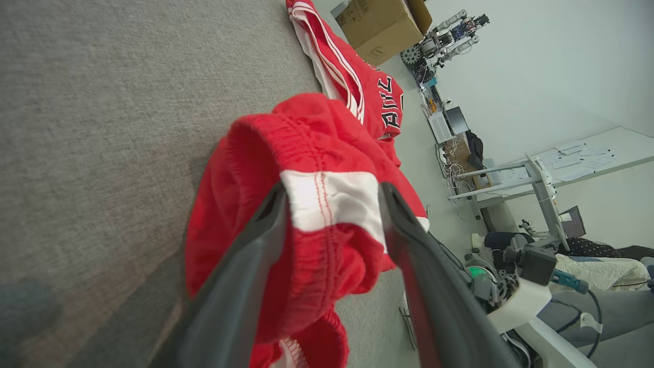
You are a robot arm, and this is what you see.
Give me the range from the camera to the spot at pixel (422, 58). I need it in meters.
2.894m.
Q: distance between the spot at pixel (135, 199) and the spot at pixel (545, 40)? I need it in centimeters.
378.9cm.
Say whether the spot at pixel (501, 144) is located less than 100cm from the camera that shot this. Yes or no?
No.
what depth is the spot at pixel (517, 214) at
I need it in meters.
2.845m.
